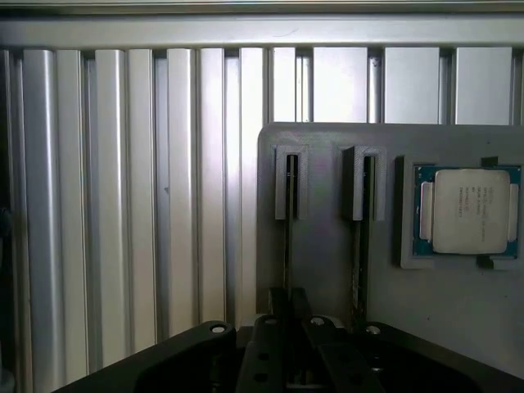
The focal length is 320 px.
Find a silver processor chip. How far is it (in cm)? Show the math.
Pixel: (472, 196)
Edges: (469, 254), (472, 169)
Apparent span = sqrt((472 - 469)^2 + (254 - 169)^2) = 85 px
Physical span ≈ 4.4 cm
Distance = focal length * physical span / apparent span = 320 * 4.4 / 85 = 16.6 cm
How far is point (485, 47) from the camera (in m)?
0.179
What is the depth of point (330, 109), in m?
0.179
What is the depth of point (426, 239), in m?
0.166
